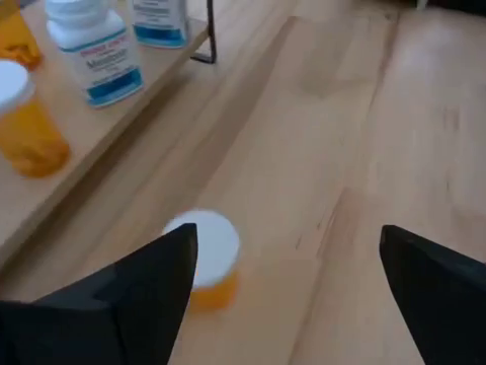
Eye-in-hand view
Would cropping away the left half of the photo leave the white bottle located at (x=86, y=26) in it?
No
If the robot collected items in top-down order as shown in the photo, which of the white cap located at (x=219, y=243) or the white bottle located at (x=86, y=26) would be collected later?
The white cap
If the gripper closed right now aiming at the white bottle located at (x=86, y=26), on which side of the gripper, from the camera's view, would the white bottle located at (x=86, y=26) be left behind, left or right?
Left
